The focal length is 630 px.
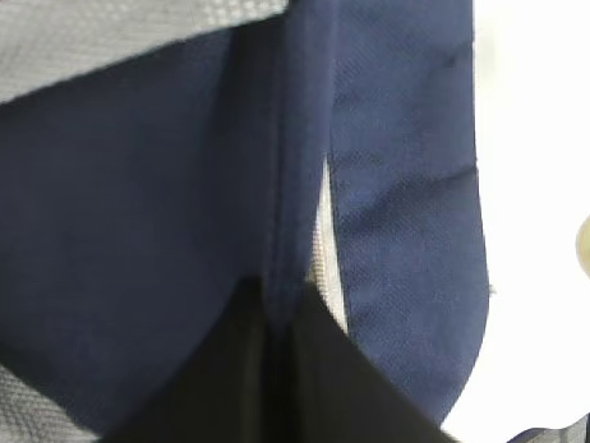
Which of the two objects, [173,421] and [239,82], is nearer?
[173,421]

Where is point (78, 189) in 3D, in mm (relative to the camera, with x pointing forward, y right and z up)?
(122, -43, 6)

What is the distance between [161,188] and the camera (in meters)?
0.125

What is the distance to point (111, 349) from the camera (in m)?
0.133

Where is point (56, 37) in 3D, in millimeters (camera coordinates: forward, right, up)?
(104, -40, 31)

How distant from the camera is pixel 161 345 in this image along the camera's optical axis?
134 mm

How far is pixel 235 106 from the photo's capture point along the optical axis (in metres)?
0.119

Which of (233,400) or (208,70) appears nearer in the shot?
(233,400)

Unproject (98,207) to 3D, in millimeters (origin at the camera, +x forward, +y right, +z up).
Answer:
(124, -39, 3)

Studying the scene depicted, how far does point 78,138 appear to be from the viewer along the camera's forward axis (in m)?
0.119

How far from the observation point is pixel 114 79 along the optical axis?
11.5 centimetres

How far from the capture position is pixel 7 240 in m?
0.126

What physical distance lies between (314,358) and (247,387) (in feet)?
0.041

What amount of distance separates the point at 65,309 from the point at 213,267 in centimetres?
3.2

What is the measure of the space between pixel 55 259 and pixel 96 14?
51 millimetres

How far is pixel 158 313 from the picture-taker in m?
0.132

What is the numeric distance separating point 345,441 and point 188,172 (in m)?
0.071

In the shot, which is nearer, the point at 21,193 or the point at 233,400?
the point at 233,400

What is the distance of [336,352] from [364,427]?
2.0cm

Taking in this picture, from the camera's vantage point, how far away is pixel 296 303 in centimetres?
10.9

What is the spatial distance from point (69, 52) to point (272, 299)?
0.055m
